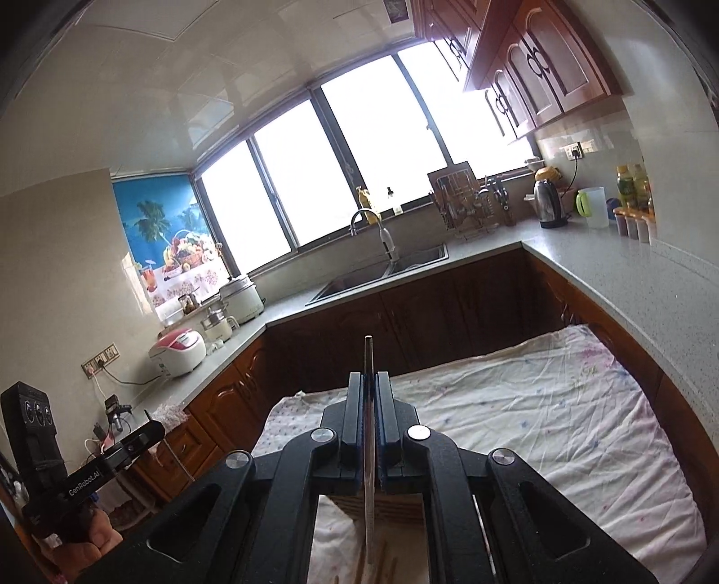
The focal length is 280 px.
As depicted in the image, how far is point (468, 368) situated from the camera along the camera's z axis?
539 millimetres

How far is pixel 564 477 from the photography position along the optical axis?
0.788 ft

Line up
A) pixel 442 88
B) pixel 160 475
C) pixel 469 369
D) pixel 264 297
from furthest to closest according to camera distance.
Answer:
pixel 264 297 → pixel 442 88 → pixel 160 475 → pixel 469 369

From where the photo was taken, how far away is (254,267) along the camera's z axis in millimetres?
2298

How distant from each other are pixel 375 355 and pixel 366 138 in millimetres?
1471

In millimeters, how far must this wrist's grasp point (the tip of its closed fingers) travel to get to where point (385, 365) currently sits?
1377

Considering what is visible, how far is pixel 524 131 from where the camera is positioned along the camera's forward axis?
3.272 feet

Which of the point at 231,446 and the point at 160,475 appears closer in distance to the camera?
the point at 160,475

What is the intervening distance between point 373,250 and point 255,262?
3.694ft

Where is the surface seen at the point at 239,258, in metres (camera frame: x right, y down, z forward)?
(-1.139, -0.450, 2.303)

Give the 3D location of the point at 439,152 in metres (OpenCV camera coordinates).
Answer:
(0.504, -1.057, 1.620)

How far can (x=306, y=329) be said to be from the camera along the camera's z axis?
1.490 meters

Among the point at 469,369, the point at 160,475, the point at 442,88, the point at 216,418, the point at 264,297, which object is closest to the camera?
the point at 469,369

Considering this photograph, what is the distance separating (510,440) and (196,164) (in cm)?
286.6

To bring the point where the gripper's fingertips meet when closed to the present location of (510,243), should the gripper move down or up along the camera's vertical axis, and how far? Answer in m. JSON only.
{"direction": "up", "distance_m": 0.318}

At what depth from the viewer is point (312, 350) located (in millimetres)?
1539

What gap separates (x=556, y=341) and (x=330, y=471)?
0.568 meters

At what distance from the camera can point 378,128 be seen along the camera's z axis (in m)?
1.652

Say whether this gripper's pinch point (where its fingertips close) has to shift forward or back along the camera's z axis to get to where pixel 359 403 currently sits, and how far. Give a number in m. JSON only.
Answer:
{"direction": "back", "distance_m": 0.031}

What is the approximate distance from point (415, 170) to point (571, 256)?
4.314ft

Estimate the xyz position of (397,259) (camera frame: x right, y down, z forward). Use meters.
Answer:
(0.192, -0.290, 1.642)

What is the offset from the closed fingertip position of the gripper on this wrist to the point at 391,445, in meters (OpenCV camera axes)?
(0.007, 0.004, -0.054)

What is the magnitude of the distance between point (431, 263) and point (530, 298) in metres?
0.508

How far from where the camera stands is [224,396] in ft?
3.728

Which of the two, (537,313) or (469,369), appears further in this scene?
(537,313)

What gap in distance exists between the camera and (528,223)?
1.264 m

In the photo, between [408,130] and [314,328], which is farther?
[408,130]
